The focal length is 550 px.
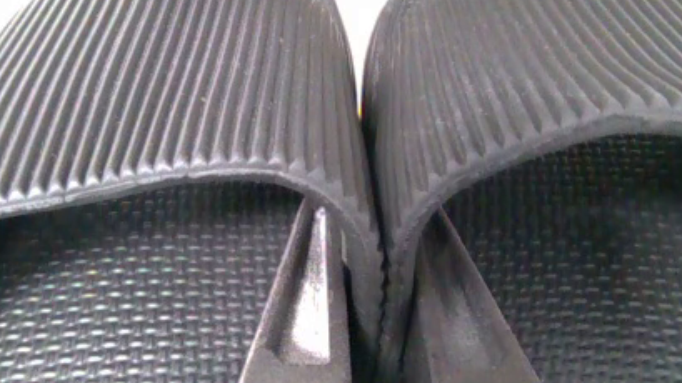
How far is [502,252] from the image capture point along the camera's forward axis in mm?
125

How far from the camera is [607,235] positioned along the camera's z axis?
0.427 ft

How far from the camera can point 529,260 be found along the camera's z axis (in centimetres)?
12.3

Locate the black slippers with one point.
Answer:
(182, 95)

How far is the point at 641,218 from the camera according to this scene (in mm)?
133

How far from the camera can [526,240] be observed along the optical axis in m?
0.126
